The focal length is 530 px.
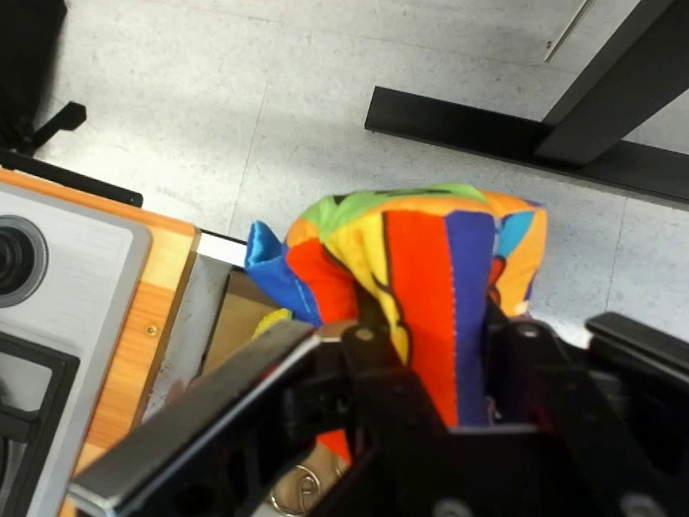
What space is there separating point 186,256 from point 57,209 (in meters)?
0.07

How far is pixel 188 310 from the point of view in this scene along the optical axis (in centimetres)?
31.8

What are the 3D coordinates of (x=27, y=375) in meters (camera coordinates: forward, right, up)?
(0.274, -0.166, -0.061)

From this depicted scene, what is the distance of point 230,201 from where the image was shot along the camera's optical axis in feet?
2.92

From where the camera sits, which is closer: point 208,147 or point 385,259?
point 385,259

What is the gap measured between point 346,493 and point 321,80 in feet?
2.95

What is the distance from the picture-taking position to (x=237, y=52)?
36.56 inches

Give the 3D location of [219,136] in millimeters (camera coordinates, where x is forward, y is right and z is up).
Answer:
(907, -215, 210)

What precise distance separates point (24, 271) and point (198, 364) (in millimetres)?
128

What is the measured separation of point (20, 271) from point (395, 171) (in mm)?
673

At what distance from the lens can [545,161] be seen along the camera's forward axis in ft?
2.80

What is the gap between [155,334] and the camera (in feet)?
0.95

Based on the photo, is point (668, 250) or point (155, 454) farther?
point (668, 250)

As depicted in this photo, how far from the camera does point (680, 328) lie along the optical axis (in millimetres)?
837

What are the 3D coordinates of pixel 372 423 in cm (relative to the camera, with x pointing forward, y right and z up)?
(9.0, 0.5, -2.8)

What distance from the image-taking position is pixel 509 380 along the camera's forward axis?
0.12 m

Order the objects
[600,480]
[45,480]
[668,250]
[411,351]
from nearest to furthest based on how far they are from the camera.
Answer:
[600,480], [411,351], [45,480], [668,250]

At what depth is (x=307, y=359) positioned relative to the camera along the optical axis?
12.3 centimetres

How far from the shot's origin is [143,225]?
11.52 inches

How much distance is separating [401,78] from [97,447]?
0.77m

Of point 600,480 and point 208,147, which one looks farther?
point 208,147

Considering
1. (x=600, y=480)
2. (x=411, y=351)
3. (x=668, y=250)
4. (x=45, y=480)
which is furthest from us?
(x=668, y=250)

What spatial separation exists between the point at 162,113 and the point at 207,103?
8.1 cm
